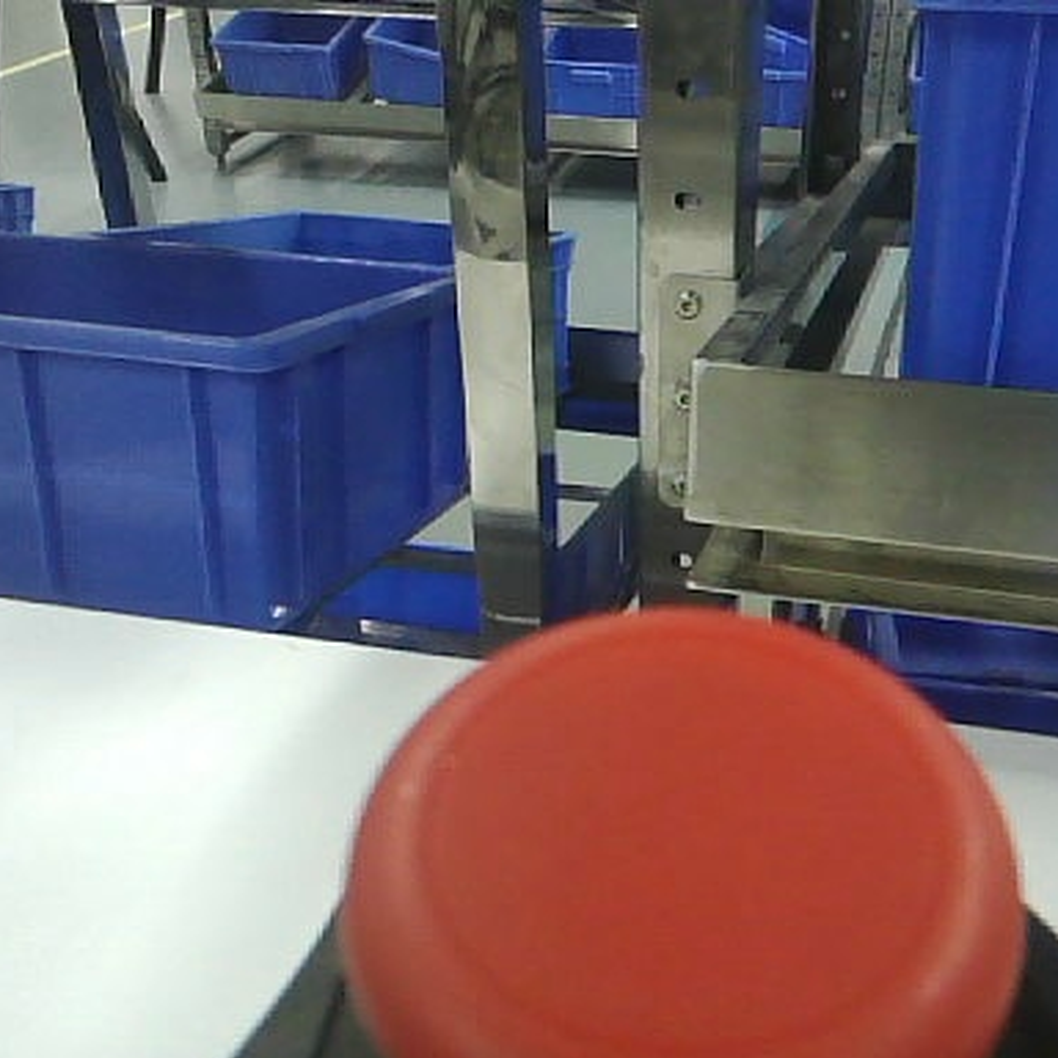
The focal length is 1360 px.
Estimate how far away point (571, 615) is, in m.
0.802
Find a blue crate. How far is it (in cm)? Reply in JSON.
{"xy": [158, 428], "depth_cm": 73.6}
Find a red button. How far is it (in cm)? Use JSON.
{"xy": [684, 910], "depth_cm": 7.4}
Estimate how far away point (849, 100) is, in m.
1.213
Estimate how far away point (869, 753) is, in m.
0.083
